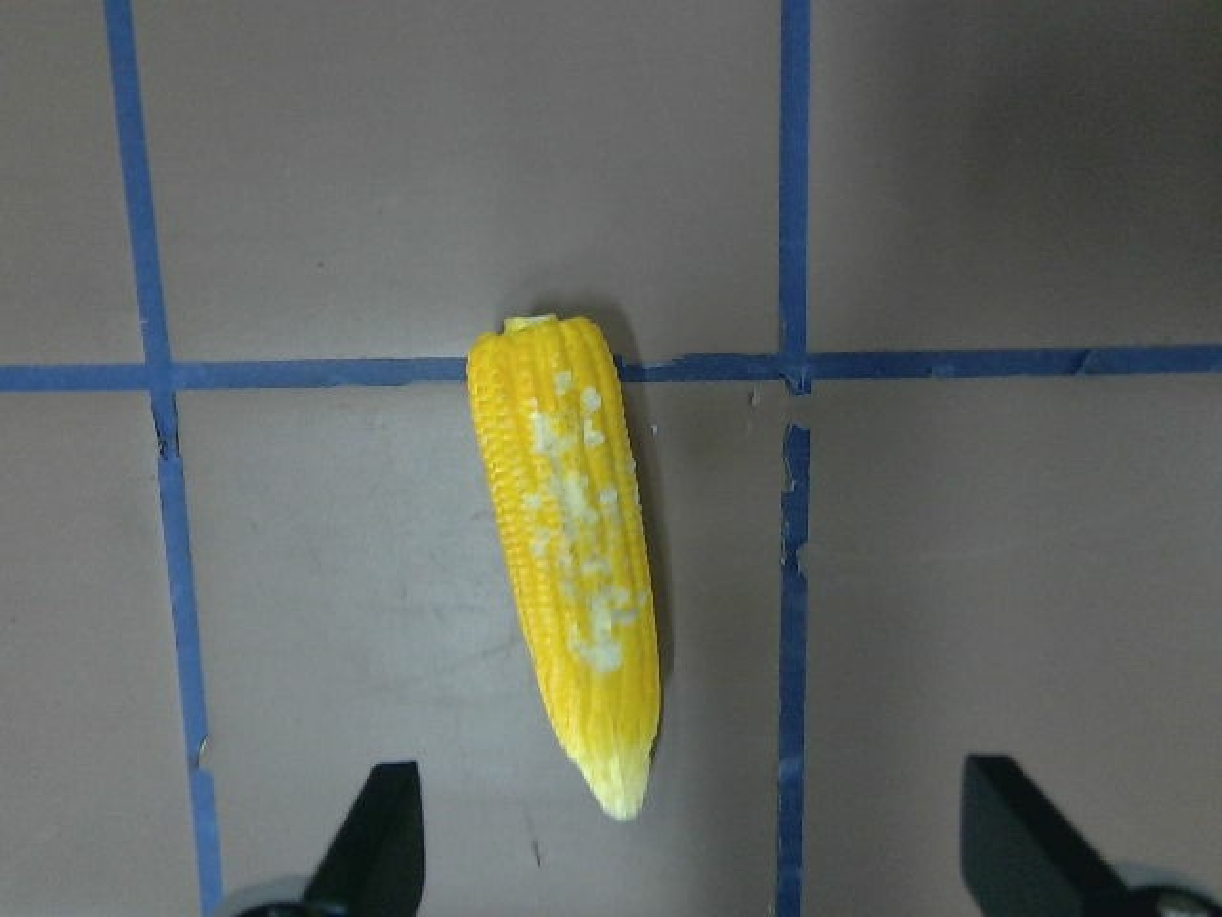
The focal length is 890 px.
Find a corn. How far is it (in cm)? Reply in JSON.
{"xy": [541, 381], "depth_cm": 28.2}
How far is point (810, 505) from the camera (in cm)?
33.1
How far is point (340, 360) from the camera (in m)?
0.329
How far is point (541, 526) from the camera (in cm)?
28.9
